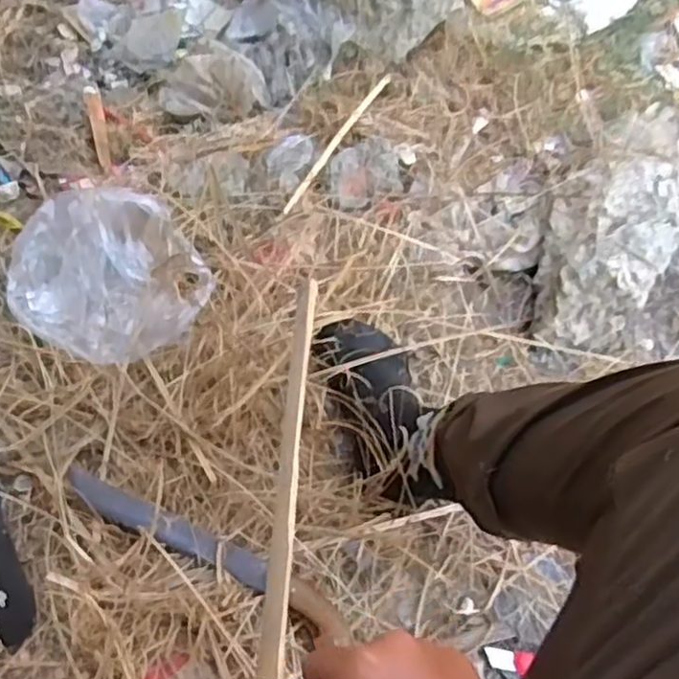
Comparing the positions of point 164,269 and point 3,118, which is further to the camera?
point 3,118

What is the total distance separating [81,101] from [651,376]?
811 millimetres

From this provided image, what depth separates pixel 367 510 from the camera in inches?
28.74

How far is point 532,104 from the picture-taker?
1.11 meters

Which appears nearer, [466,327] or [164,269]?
[164,269]

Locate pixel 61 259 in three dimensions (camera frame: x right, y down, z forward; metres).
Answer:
(-0.305, -0.086, 0.768)

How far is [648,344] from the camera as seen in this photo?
95.3cm

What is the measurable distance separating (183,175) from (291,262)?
18.1cm

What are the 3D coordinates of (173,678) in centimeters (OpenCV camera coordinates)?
(-15.7, 32.3, 62.9)

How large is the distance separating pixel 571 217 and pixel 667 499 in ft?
1.99

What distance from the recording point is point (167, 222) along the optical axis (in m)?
0.80

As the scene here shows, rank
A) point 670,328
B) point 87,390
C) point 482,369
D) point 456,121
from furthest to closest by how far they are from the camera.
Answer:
point 456,121 > point 670,328 > point 482,369 > point 87,390

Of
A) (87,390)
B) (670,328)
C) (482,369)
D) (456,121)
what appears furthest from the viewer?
(456,121)

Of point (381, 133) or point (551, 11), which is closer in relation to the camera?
point (381, 133)

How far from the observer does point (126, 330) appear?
767 mm

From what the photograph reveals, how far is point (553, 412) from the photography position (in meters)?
0.53

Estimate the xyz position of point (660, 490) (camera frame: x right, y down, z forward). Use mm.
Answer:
(161, 82, 397)

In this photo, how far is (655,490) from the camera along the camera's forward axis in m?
0.40

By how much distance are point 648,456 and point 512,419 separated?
0.16 metres

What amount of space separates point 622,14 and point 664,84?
0.398 ft

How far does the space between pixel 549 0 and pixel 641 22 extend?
135 millimetres

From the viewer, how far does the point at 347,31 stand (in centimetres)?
104.6

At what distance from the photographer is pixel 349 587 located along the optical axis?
0.73m
